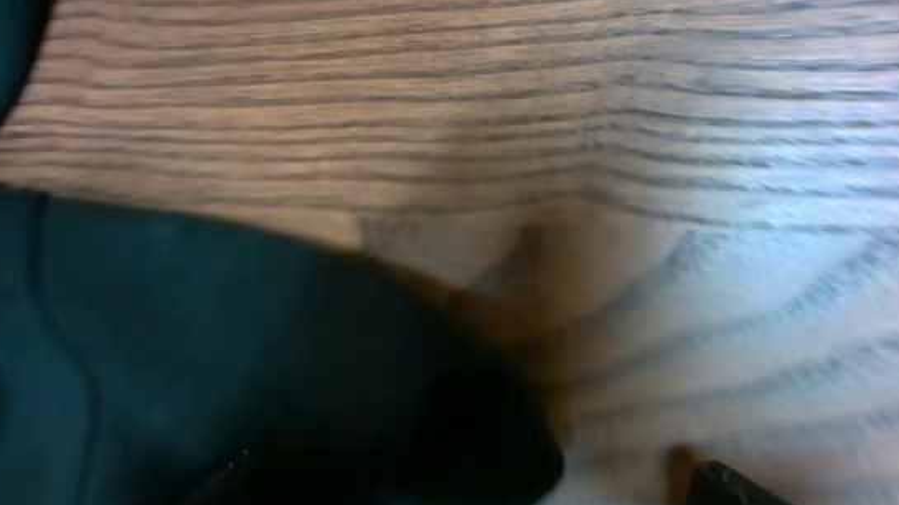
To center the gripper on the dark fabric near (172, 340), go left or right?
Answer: left
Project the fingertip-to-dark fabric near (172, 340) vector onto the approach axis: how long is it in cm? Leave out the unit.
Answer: 2.9
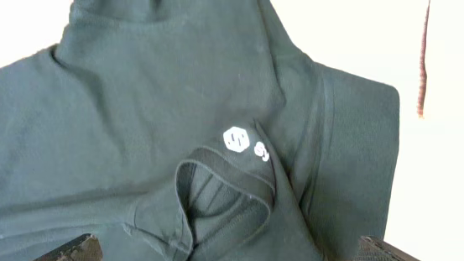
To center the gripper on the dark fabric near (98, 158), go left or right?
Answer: left
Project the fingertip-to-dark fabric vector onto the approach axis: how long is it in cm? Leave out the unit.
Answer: 18.9
